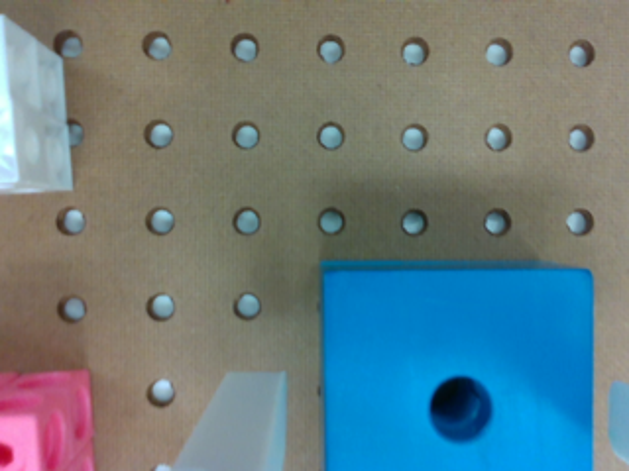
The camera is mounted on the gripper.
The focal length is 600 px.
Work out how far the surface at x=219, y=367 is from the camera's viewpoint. 0.173 m
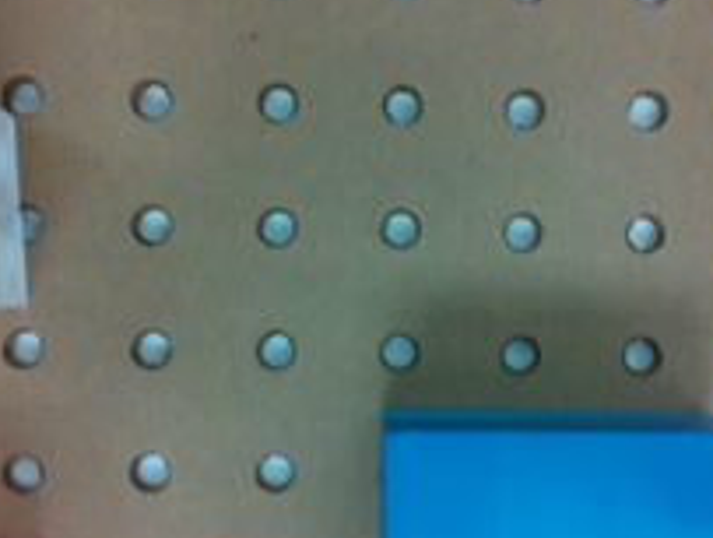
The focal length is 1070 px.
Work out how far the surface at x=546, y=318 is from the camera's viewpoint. 0.214 m
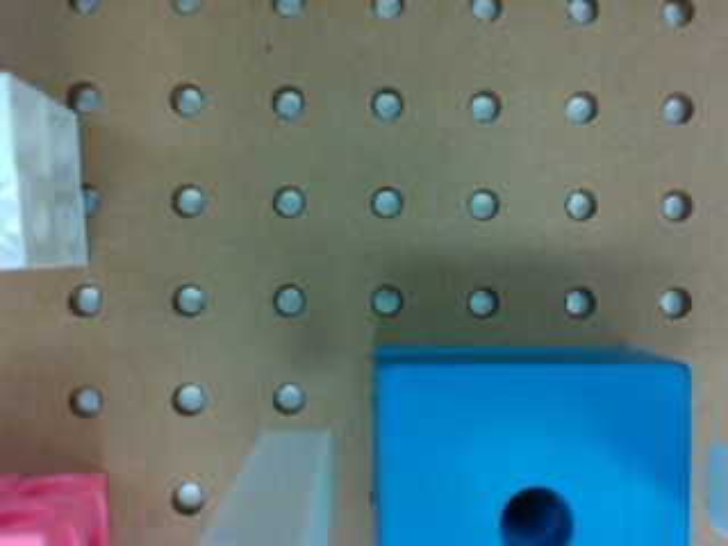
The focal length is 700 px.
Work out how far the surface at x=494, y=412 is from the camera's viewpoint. 0.146 m
